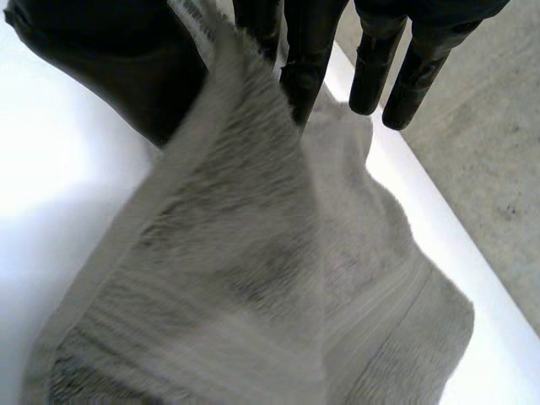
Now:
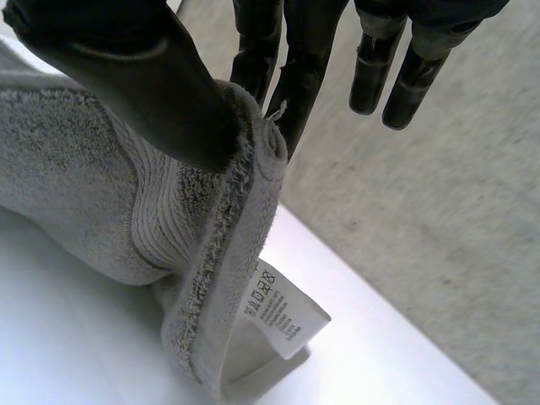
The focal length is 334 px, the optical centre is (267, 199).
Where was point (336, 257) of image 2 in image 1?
[471, 244]
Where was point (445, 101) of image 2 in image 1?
out of view
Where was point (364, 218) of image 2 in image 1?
[534, 209]
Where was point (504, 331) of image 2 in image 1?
out of view
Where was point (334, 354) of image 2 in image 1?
[466, 369]
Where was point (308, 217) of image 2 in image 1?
[449, 185]
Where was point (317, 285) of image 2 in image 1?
[453, 274]
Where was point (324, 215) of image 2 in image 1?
[473, 189]
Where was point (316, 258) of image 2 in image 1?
[452, 239]
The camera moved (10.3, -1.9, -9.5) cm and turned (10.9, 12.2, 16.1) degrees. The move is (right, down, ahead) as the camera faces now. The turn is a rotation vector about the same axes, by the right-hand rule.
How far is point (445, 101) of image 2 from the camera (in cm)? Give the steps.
Same point in image 1: out of view, so can't triangulate
Depth ≈ 60.8 cm
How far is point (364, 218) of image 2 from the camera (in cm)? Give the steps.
Same point in image 1: (534, 209)
Lens distortion: small
Without the rotation = (534, 209) rotated by (-10.9, -12.2, -16.1) degrees = (436, 211)
Parallax in x = 436 - 364 = 72 px
Pixels from centre = 436 - 267 = 169 px
Depth = (focal length · move right - pixels from centre · move ahead) / parallax = (334 · 10.3 - 169 · (-9.5)) / 72 = (3440.2 - (-1605.5)) / 72 = 5045.7 / 72 = 70.1 cm
